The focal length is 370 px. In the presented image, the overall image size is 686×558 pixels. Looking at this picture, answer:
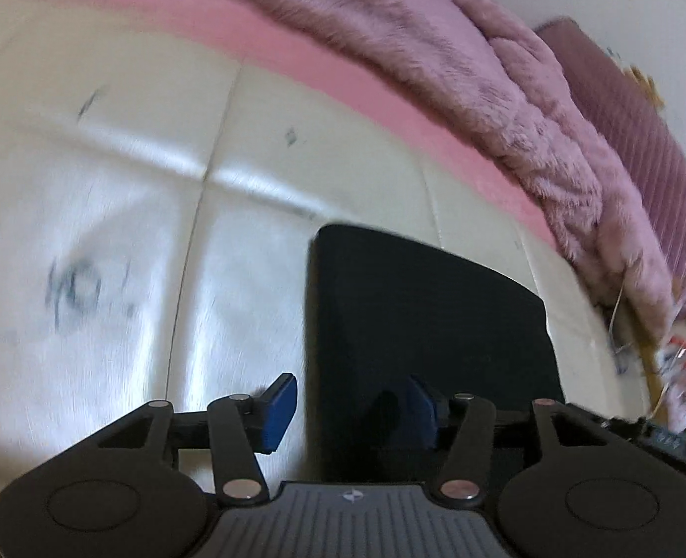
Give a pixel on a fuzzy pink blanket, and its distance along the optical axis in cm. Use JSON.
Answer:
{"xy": [500, 86], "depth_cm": 42.1}

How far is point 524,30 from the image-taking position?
0.988 m

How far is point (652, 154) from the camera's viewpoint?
1.128 metres

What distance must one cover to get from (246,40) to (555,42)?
7.443 feet

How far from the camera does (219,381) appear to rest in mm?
157

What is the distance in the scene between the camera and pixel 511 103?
17.16 inches

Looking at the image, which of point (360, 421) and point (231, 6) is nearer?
point (360, 421)

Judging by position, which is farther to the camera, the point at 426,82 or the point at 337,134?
the point at 426,82

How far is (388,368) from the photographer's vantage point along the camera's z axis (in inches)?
7.32

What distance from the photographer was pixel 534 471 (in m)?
0.058

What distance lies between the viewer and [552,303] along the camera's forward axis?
17.14 inches

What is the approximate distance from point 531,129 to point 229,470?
572mm

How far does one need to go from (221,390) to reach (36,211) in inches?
4.94

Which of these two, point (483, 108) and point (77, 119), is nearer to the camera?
point (77, 119)

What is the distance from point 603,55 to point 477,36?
49.74 inches

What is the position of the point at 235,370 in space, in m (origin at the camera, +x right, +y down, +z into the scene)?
(-0.050, 0.042, 0.164)

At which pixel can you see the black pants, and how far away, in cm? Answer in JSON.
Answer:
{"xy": [430, 334], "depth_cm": 21.2}

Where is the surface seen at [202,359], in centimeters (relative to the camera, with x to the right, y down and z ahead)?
(-6.4, 3.6, 15.6)

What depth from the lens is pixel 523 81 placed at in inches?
32.67
